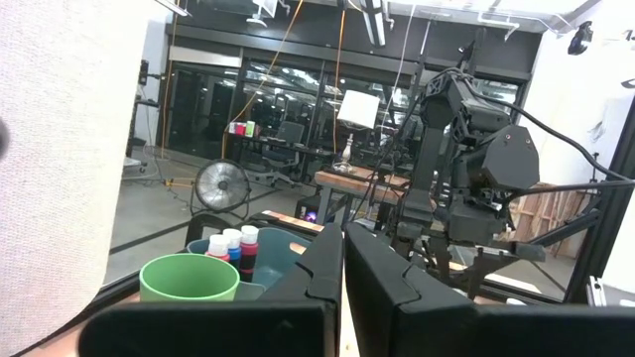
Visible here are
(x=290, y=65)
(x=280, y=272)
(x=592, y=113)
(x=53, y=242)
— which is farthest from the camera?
(x=290, y=65)

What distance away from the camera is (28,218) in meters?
0.23

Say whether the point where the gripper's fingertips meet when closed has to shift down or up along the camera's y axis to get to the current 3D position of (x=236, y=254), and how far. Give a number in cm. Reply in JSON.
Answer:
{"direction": "down", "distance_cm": 8.9}

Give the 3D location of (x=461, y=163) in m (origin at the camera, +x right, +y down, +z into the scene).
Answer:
(0.202, -0.026, 0.456)

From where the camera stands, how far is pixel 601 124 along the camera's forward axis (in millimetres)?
3446

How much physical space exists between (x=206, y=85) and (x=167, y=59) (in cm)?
69.5

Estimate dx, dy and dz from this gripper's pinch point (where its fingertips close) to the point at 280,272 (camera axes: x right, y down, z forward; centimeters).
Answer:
(-8.4, 15.0, 49.1)

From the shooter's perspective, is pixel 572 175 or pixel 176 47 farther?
pixel 176 47

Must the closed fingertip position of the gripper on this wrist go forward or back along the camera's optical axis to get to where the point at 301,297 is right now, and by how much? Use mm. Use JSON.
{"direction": "back", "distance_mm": 51}

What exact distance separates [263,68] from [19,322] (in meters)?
4.56

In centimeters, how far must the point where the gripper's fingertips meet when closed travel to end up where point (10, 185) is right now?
24.2

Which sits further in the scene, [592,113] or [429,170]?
[592,113]

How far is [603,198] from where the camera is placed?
2.084 feet

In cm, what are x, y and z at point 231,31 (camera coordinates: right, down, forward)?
(-122.6, -209.3, 444.4)

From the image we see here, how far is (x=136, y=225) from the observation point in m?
2.77

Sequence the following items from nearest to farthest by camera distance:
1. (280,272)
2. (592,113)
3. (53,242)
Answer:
(53,242)
(280,272)
(592,113)

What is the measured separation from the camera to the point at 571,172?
3.53 metres

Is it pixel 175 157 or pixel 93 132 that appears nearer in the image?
pixel 93 132

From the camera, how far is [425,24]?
3.97 meters

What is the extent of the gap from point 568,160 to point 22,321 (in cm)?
445.7

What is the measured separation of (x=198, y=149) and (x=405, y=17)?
335.9 cm

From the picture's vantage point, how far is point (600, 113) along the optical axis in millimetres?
3436

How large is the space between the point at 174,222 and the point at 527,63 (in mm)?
4274

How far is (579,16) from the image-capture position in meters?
3.36

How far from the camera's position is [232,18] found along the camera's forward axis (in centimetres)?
441.8

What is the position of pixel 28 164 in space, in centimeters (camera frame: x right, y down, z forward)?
(-20.1, -1.2, 21.9)

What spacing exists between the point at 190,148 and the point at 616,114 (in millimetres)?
5280
